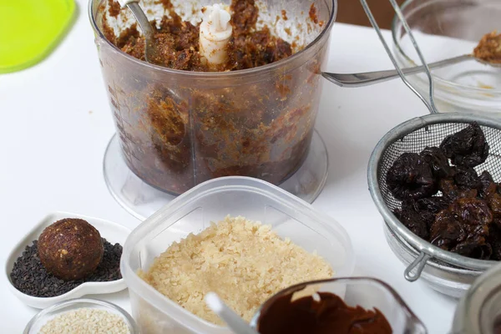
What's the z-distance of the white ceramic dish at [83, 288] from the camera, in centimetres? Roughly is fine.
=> 51 cm
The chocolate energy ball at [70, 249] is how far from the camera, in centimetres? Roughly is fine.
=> 51 cm
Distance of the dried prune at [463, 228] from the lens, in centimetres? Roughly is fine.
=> 51 cm
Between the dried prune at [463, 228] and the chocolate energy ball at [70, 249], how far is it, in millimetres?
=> 209 mm
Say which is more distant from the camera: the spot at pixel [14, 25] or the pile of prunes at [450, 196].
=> the spot at pixel [14, 25]
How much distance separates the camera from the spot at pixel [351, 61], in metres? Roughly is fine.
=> 0.68 m
